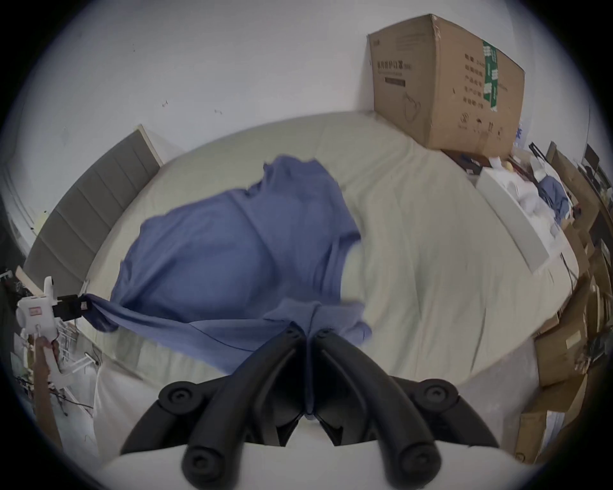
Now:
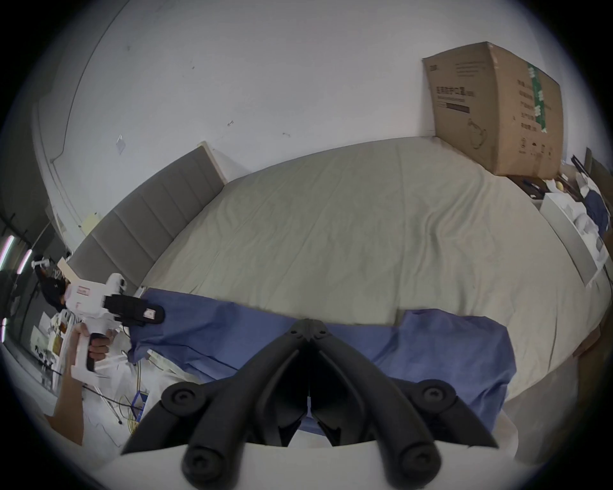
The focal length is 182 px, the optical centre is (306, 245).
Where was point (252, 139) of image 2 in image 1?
[185, 118]
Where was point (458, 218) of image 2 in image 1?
[363, 189]
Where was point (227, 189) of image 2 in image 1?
[161, 171]
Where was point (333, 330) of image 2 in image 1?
[209, 304]
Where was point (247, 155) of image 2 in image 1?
[181, 135]
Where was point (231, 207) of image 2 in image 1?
[159, 190]
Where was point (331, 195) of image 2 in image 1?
[242, 171]
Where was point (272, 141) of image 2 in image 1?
[205, 119]
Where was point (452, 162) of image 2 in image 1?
[379, 134]
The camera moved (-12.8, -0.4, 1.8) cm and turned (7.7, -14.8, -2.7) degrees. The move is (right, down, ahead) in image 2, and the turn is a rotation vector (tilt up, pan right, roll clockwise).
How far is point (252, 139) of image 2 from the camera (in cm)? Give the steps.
Match in image 1: (185, 118)
Lens distortion: too large to triangulate
Depth by eye ≈ 104.3 cm
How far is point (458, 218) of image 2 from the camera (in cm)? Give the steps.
Match in image 1: (363, 189)
Lens distortion: too large to triangulate
Depth by eye ≈ 31.5 cm
